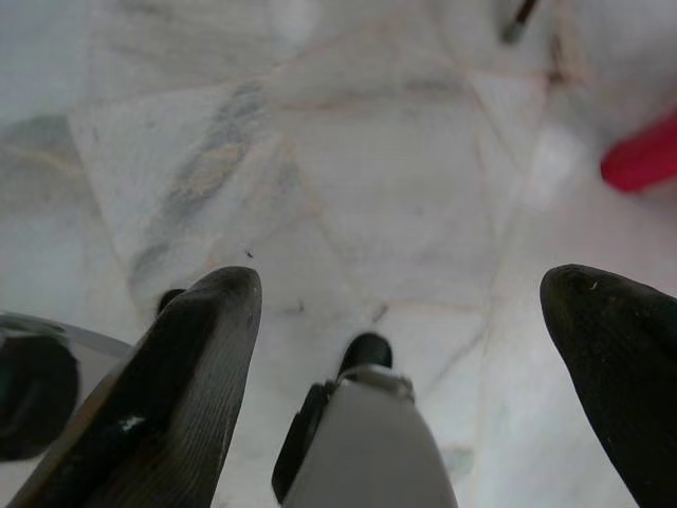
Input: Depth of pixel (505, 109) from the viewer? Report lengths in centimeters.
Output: That's 68cm.
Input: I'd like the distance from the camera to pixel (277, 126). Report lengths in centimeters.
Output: 68cm.
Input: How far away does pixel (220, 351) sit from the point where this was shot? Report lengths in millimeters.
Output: About 73mm.
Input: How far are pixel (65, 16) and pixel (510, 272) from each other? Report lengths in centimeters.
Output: The distance is about 85cm.
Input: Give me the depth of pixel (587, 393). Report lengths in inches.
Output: Looks like 3in.
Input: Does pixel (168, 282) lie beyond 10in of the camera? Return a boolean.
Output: True
